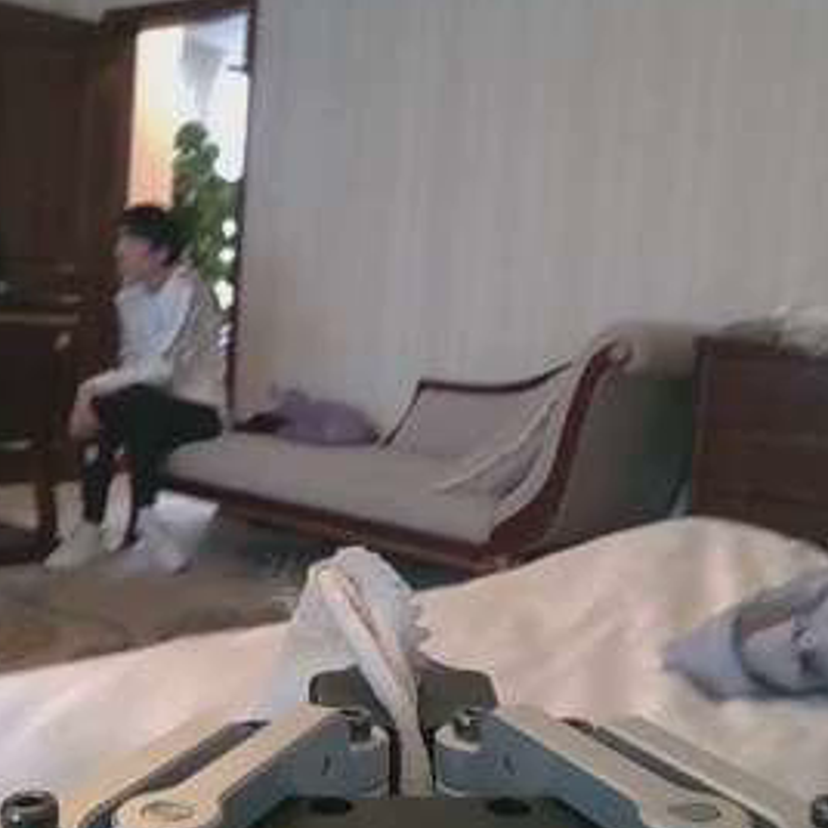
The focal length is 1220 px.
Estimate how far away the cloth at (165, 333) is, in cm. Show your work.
Actual size ≈ 39.9 cm
Opposite edges: (157, 385), (177, 267)
Size in the image = √((177 − 157)² + (385 − 267)²) = 120 px
Depth = focal length × actual size / size in the image = 1220 × 39.9 / 120 = 405.6 cm
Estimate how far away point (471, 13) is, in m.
4.168
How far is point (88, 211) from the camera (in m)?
5.410
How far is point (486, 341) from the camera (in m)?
4.152
